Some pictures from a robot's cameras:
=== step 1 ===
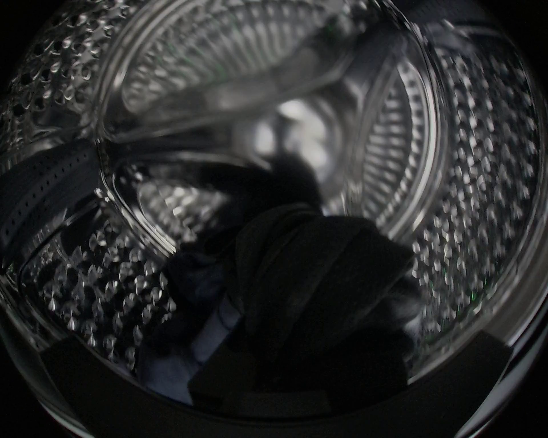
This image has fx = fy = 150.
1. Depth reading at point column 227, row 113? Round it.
11 cm
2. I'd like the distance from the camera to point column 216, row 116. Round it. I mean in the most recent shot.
11 cm
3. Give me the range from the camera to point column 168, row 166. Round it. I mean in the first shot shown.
14 cm
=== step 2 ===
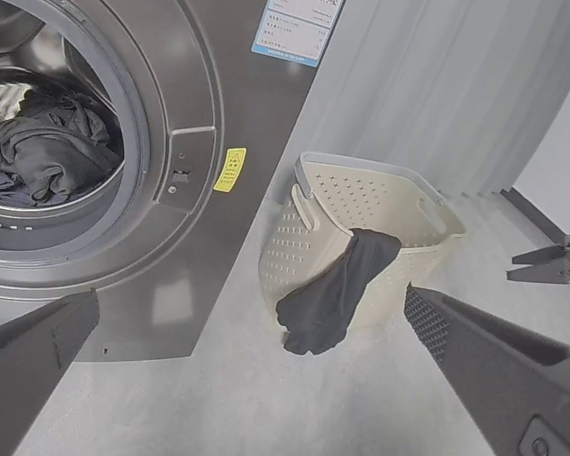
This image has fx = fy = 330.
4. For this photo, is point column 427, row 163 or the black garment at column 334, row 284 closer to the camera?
The black garment at column 334, row 284
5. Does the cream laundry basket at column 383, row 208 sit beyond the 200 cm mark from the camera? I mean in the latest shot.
No
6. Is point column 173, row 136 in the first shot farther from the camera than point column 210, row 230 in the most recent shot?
No
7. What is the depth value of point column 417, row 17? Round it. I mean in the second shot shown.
78 cm
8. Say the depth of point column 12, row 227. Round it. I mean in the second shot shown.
35 cm
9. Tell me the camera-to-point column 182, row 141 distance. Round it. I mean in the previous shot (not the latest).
12 cm
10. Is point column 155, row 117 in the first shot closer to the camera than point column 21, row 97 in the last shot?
Yes
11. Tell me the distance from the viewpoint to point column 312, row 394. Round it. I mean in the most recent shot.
70 cm
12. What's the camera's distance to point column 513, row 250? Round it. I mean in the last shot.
153 cm
